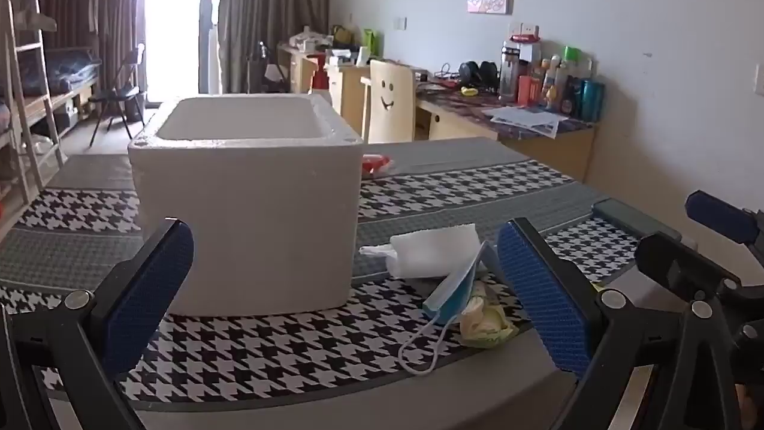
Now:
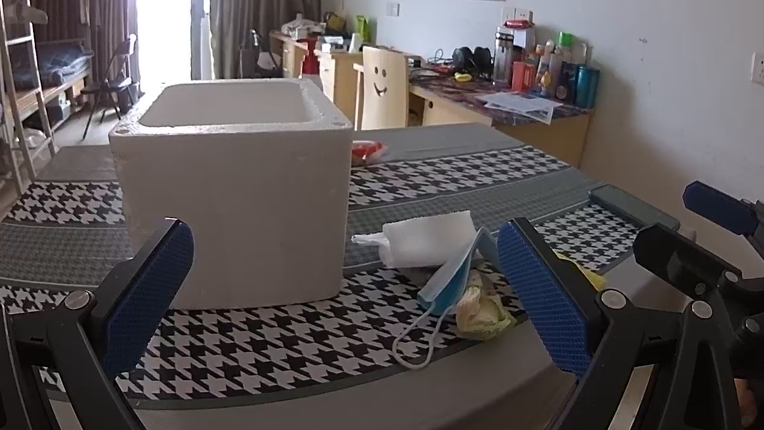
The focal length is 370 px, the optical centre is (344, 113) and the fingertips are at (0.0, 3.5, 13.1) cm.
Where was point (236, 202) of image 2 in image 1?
[250, 214]
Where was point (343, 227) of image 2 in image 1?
[352, 239]
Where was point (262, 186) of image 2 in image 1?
[276, 199]
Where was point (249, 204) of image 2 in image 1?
[262, 216]
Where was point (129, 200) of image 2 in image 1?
[145, 211]
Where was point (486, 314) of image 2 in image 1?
[489, 323]
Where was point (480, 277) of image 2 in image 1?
[484, 288]
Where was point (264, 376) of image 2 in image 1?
[274, 381]
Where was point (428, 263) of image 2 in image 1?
[433, 274]
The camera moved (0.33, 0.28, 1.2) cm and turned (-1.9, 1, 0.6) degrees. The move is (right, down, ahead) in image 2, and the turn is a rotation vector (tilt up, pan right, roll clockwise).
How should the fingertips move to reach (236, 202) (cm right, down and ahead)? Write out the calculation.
Same point in image 1: (250, 214)
Lens distortion: small
With the camera's turn undone = (250, 214) rotated by (1.9, -1, -0.6) degrees = (245, 202)
Parallax in x = 245 - 236 = 9 px, too small to triangulate
Depth ≈ 24.3 cm
Right of the camera ≈ -7.5 cm
Down from the camera ≈ 6.1 cm
From the fingertips = (right, down, depth) - fingertips = (-7.5, 6.1, 24.3) - (0.0, 3.5, 13.1) = (-7.5, 2.6, 11.2) cm
Between the fingers? no
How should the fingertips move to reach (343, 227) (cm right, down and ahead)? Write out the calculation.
Same point in image 1: (352, 239)
Lens distortion: small
With the camera's turn undone = (352, 239) rotated by (1.9, -1, -0.6) degrees = (347, 225)
Parallax in x = 347 - 343 = 4 px, too small to triangulate
Depth ≈ 27.6 cm
Right of the camera ≈ -0.1 cm
Down from the camera ≈ 8.8 cm
From the fingertips = (right, down, depth) - fingertips = (-0.1, 8.8, 27.6) - (0.0, 3.5, 13.1) = (-0.1, 5.3, 14.5) cm
Between the fingers? no
